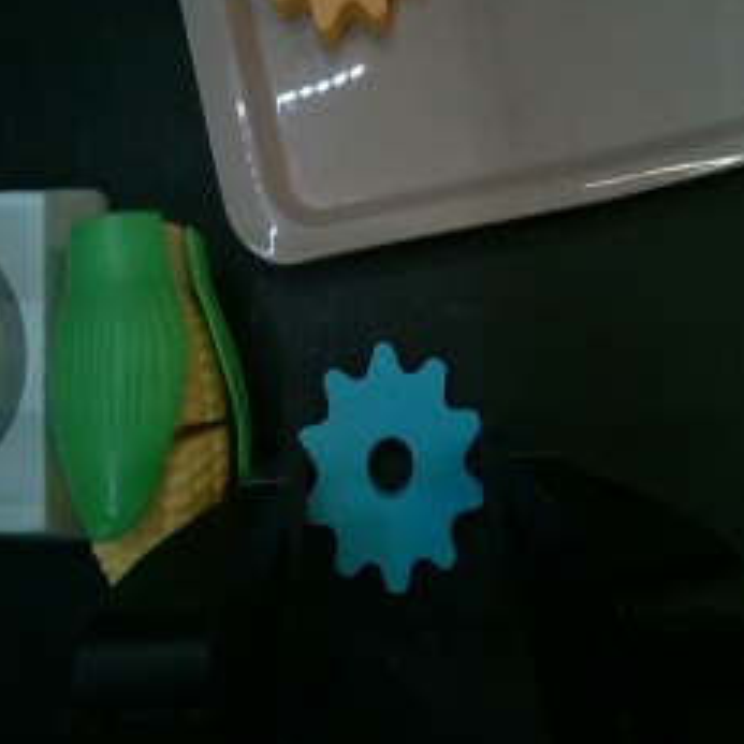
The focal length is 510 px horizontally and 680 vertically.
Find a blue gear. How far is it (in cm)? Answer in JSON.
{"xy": [388, 529], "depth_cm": 13.9}
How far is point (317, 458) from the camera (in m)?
0.138
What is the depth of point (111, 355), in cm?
10.8
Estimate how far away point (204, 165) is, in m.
0.146
